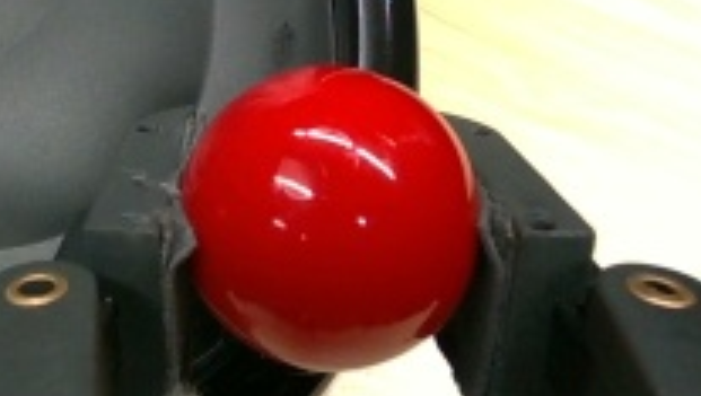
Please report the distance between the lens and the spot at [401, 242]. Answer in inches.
Its depth is about 3.1in.
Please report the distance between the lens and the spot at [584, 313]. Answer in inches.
Its depth is about 3.1in.
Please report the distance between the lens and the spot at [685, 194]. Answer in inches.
Its depth is about 10.5in.
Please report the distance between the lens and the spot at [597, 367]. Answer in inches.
Its depth is about 2.9in.
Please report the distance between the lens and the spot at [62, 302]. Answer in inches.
Its depth is about 2.6in.
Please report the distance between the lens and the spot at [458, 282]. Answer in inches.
Its depth is about 3.3in.
